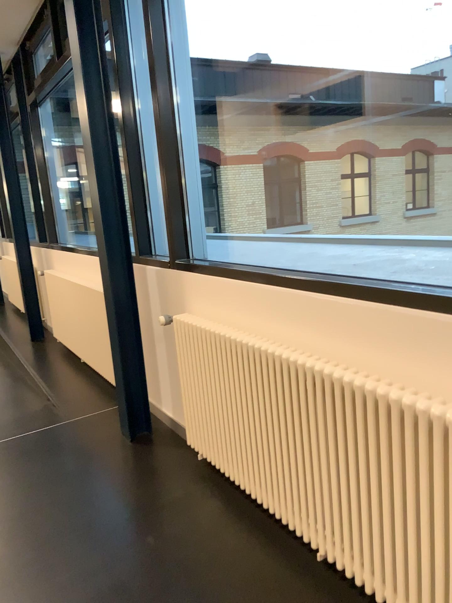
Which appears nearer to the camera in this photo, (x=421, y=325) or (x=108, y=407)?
(x=421, y=325)

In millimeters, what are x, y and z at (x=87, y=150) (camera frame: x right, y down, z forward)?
(-786, -821, 2840)

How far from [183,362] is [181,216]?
839 millimetres

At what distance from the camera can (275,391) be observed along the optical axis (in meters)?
1.90

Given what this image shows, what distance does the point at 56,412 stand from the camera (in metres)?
3.65

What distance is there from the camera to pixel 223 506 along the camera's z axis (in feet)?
7.61

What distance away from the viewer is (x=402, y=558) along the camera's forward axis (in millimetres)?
1477

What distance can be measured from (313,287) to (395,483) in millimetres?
700

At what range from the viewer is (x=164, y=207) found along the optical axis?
2.81 meters

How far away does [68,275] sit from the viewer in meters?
4.33

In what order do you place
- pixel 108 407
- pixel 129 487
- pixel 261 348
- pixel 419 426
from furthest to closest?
pixel 108 407 > pixel 129 487 > pixel 261 348 > pixel 419 426

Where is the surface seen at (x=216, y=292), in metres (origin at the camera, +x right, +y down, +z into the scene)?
(-0.04, -0.01, 2.42)

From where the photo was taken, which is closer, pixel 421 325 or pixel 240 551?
pixel 421 325

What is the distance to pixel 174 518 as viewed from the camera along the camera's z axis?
2.27 meters

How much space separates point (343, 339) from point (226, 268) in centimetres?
81

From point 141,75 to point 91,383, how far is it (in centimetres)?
251

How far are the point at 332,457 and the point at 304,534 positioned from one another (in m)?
0.45

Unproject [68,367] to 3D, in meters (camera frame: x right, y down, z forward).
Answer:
(-1.46, 0.68, 4.64)

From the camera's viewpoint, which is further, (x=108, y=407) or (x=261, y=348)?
(x=108, y=407)

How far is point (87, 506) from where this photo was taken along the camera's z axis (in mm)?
2420

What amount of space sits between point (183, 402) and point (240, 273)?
2.87 feet

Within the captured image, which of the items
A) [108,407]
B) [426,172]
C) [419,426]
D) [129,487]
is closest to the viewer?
[419,426]

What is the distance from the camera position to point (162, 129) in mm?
2723
